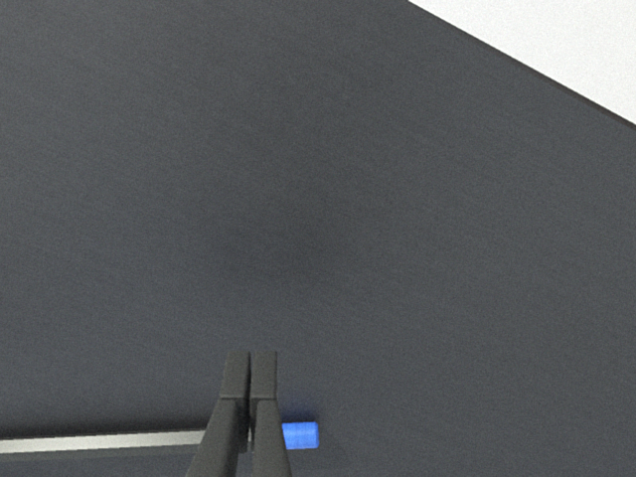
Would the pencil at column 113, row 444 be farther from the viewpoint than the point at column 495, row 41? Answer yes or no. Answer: No
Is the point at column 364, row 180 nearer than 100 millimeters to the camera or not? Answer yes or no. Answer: No
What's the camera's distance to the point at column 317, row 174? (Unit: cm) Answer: Estimated at 16.0 centimeters.
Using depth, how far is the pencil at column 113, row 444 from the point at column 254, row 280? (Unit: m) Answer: About 0.089 meters.
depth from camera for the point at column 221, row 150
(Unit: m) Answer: Somewhere near 0.156 meters.
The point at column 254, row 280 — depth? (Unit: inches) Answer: 6.9 inches or so.
